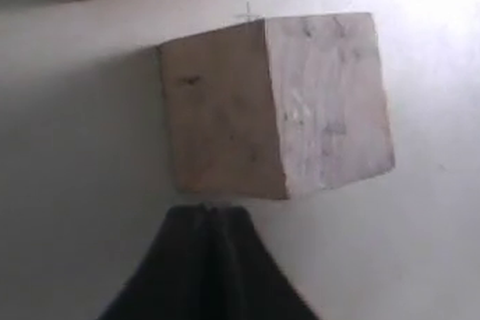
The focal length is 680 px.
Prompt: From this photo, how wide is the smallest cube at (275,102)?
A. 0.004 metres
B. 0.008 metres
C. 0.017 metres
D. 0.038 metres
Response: D. 0.038 metres

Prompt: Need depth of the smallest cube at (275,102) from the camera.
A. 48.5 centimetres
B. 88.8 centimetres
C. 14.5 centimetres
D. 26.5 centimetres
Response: C. 14.5 centimetres

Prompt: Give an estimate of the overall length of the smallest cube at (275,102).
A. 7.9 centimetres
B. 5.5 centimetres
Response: B. 5.5 centimetres

